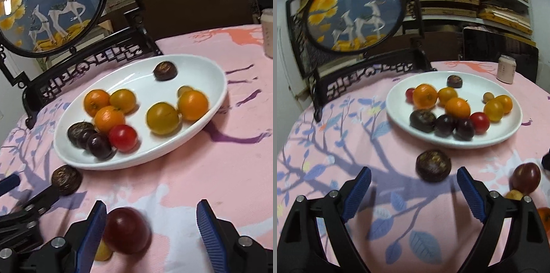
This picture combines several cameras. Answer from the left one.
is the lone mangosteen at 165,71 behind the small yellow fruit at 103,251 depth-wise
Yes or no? yes
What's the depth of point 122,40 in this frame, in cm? 44.4
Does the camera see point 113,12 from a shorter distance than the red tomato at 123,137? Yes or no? no
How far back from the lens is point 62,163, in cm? 27.3
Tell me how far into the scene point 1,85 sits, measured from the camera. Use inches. 44.0
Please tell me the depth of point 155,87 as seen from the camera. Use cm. 31.6
